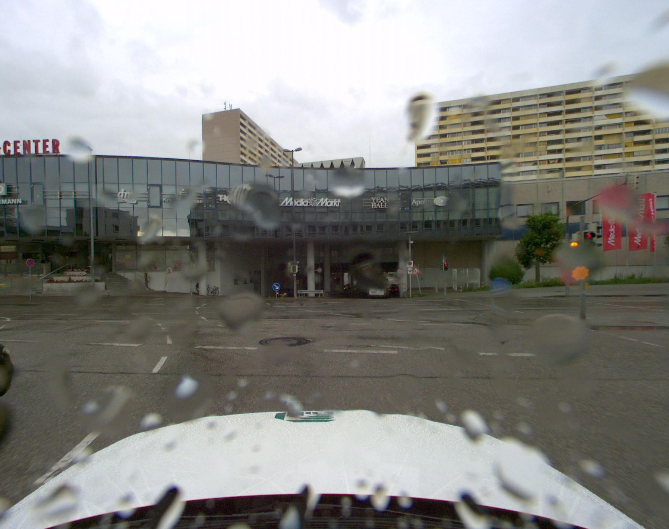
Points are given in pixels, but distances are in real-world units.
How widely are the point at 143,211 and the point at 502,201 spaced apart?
33260mm

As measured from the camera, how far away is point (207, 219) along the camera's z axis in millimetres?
32265

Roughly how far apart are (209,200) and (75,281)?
1399 cm

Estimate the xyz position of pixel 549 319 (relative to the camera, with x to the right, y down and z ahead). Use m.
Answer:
(6.22, 1.60, 11.19)

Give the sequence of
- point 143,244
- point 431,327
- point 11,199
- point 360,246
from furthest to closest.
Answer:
1. point 360,246
2. point 143,244
3. point 11,199
4. point 431,327

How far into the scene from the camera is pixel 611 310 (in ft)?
46.7

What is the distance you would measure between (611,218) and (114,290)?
4544 centimetres

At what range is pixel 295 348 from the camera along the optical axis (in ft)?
24.7

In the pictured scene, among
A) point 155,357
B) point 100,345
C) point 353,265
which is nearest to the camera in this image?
point 155,357

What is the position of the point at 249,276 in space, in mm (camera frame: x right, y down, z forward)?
(-10913, 1481, 44386)

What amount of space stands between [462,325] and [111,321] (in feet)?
41.4

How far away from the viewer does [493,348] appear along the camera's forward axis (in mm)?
7560

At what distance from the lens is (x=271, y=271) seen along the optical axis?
51886 mm

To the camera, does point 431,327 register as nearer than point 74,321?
Yes

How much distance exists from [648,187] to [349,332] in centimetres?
4498

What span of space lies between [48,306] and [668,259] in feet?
189

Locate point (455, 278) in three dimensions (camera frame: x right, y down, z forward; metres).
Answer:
(13.00, 1.62, 40.87)

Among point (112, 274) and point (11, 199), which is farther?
point (112, 274)

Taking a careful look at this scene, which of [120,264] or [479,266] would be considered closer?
[120,264]

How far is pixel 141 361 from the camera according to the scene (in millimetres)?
6361

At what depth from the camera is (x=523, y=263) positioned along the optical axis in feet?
140

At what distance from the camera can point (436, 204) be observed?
37.1 m

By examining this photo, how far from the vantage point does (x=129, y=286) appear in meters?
33.2
